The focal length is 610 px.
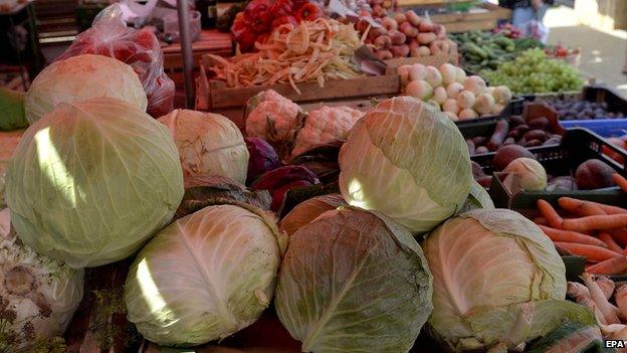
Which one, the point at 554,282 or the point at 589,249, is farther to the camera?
the point at 589,249

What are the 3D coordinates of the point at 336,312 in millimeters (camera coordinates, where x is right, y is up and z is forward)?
(47, -280, 1259)

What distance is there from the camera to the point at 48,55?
30.2 ft

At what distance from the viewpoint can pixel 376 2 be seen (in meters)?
6.98

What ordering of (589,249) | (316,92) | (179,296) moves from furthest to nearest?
(316,92) > (589,249) > (179,296)

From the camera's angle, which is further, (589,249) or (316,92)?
(316,92)

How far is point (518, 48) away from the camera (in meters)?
7.59

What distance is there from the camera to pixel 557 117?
4164 mm

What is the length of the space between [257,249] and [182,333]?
241 mm

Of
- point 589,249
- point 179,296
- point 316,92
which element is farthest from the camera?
point 316,92

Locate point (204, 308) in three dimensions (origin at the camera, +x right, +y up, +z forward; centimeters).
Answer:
(-23, -28, 131)

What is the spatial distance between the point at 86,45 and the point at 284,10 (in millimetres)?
2438

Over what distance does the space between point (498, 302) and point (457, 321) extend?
10cm

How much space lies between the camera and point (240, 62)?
4582 millimetres

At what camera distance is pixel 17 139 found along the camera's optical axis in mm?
2240

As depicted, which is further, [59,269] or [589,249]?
[589,249]

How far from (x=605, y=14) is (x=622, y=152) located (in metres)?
9.31

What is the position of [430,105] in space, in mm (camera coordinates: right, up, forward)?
(293, 179, 1530)

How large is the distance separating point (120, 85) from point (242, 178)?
0.52m

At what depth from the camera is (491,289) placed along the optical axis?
4.34 ft

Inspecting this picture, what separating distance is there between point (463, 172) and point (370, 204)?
24 cm

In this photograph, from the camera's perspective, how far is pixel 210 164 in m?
2.05

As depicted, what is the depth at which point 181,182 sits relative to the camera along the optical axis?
1453mm
